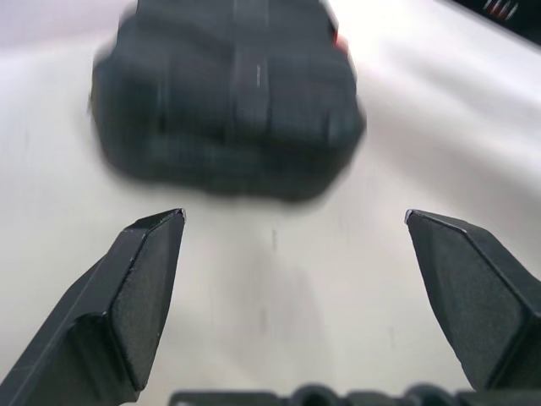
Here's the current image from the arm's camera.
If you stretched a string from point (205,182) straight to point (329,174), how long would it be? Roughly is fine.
Roughly 6 cm.
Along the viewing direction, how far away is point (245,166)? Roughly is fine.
Roughly 16 cm.
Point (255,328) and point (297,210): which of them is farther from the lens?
Point (297,210).
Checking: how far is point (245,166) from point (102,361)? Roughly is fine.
Roughly 11 cm.
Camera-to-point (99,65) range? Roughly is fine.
Roughly 16 cm.
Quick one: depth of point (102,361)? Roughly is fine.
Roughly 6 cm.
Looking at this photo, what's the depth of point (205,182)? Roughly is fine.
Roughly 16 cm.
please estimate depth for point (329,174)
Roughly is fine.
Roughly 18 cm.
